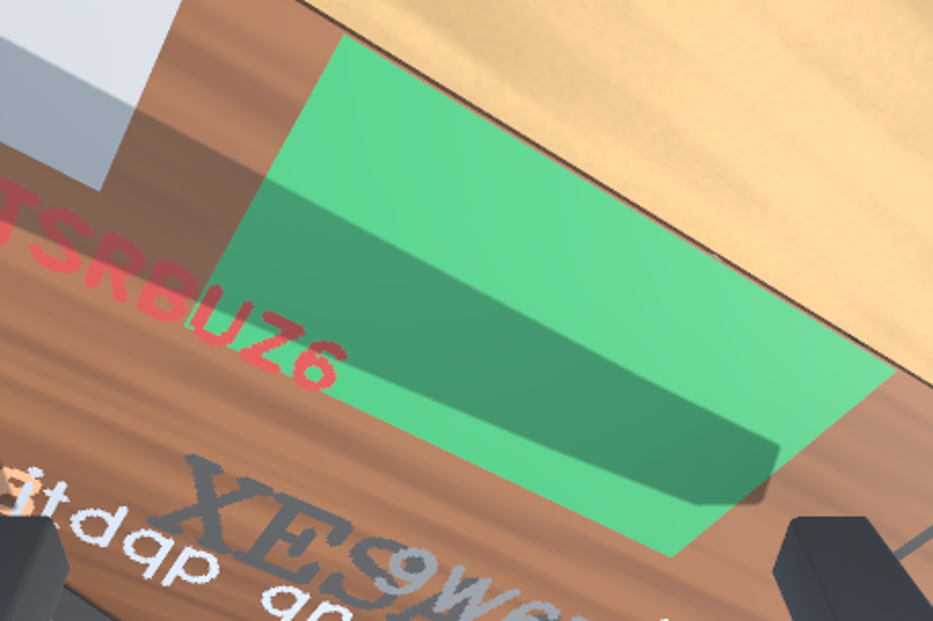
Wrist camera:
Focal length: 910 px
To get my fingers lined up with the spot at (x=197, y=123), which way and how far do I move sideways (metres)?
left: 0.020 metres
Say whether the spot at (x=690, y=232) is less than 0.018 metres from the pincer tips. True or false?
false
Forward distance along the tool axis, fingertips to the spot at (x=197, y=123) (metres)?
0.007 metres
